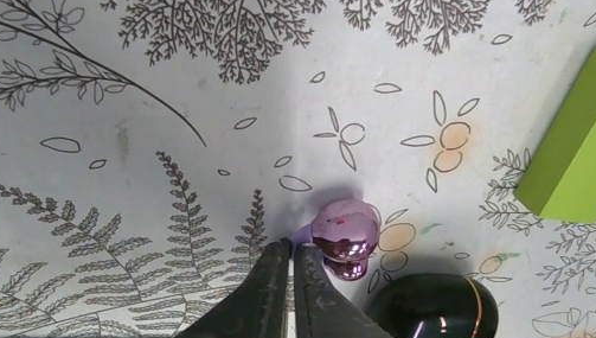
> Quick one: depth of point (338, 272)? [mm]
140 millimeters, roughly.
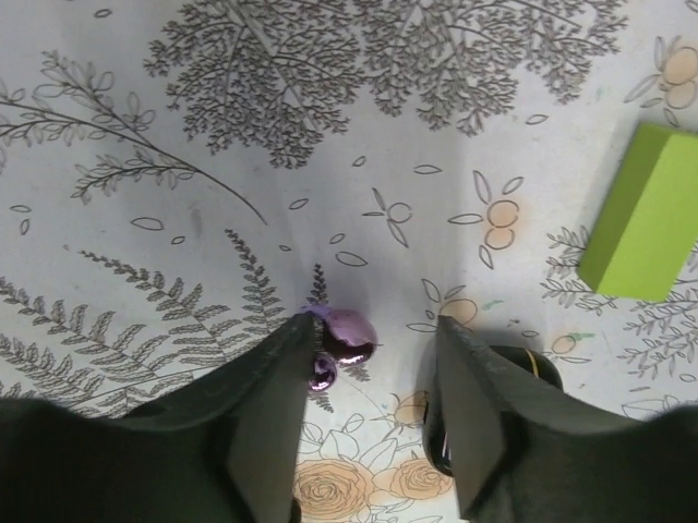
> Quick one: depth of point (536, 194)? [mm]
136 millimeters, roughly.
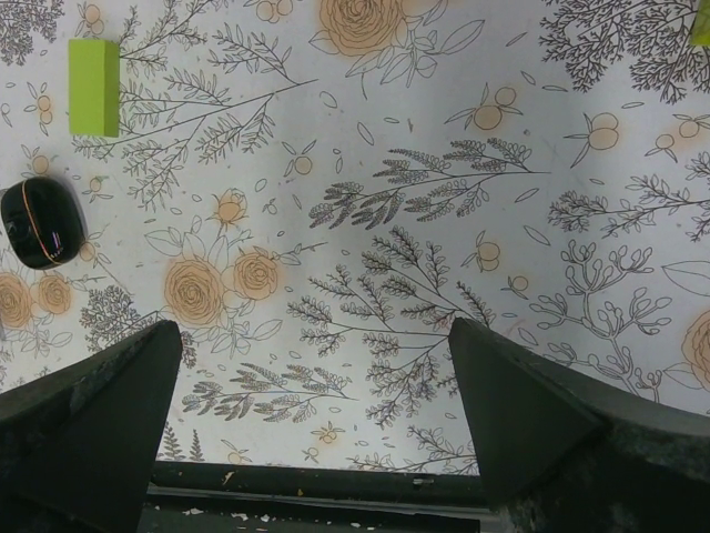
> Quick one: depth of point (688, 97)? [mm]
199 millimeters, roughly.
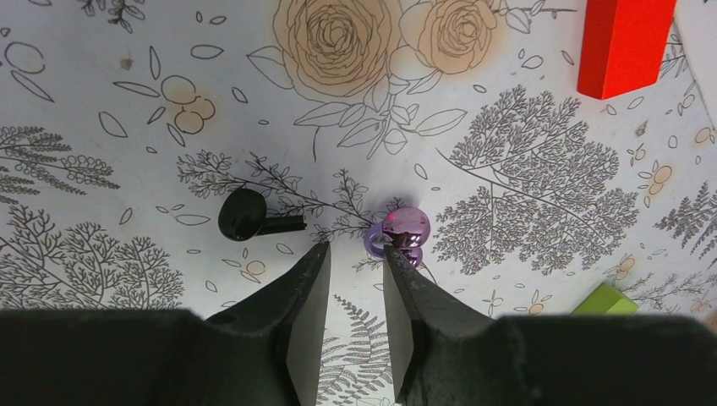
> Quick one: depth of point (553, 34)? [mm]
130 millimeters, roughly.
